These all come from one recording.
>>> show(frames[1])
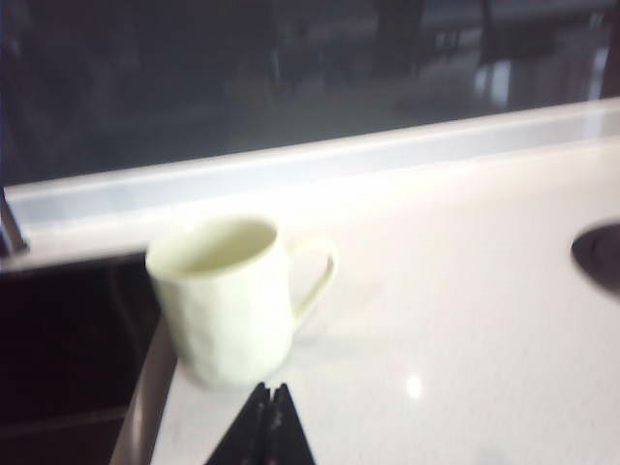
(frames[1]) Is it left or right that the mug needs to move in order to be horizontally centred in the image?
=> right
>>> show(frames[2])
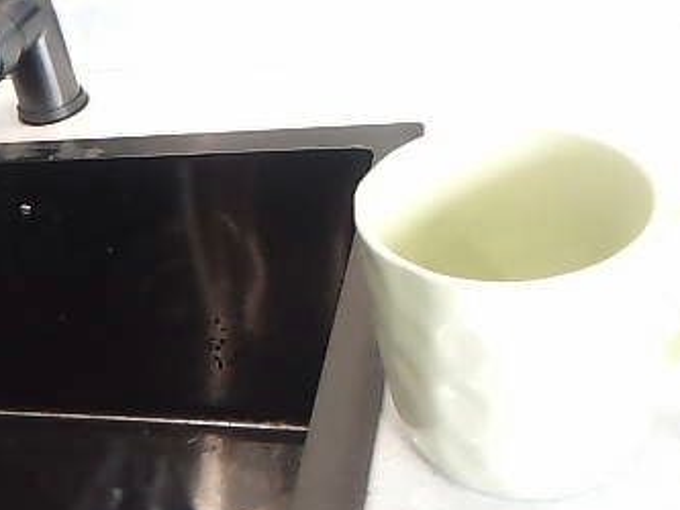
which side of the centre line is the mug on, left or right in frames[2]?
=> right
